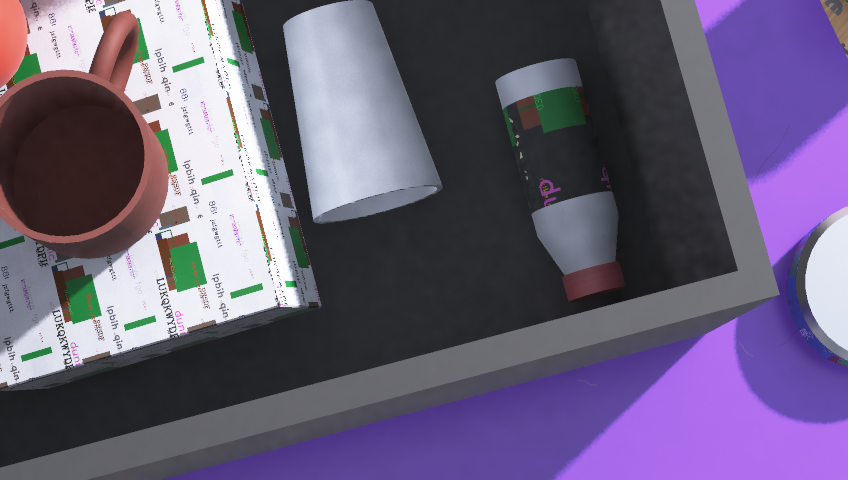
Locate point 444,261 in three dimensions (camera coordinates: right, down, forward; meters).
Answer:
(0.011, 0.011, 1.059)

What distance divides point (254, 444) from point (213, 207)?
0.118 meters

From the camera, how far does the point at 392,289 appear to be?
3.468 ft

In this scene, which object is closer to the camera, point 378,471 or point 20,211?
point 20,211

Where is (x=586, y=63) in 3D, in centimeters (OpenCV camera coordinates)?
(8.5, -9.3, 107.1)

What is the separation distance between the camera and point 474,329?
105.5 centimetres

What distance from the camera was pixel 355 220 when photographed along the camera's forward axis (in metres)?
1.061

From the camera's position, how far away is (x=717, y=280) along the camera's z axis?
84.0 cm

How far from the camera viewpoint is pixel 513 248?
106.0 centimetres

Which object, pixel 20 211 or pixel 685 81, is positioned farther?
pixel 20 211

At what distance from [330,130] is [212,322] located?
0.380ft

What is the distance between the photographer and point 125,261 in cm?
97.5

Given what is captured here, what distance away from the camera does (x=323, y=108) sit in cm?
100.9

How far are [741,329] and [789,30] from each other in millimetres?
161

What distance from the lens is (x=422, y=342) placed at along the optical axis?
105.4 cm

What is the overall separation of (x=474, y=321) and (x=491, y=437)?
0.060 m

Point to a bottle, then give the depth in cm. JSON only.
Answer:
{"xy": [564, 174], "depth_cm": 102.1}

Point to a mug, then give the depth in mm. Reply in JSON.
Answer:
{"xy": [82, 154], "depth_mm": 967}

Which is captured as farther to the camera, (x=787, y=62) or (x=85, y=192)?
(x=787, y=62)
